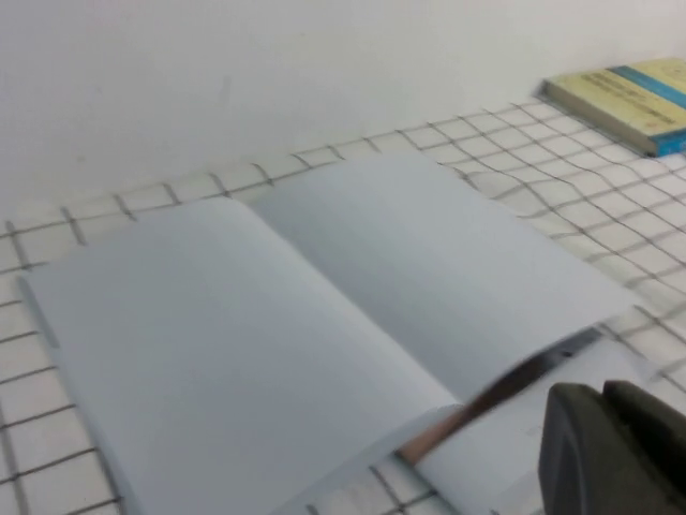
Using depth, how far is the surface at (348, 185) from the surface at (411, 397)? In cm, please. Reply in plain English. The distance is about 27.1 centimeters.
Distance of the surface at (348, 185) from the lens? In cm, please. Reply in plain English. 65.7 centimeters, roughly.
Which is farther out, the surface at (382, 65) or the surface at (358, 429)? Reply in plain English. The farther one is the surface at (382, 65).
In three-dimensional space, how far apart are the surface at (358, 429) and the surface at (199, 42)? In cm, please. Reply in plain English. approx 37.7 centimeters
What's the distance from my viewpoint to the surface at (423, 240)? In cm, please. Reply in plain English. About 58.4 centimeters from the camera.
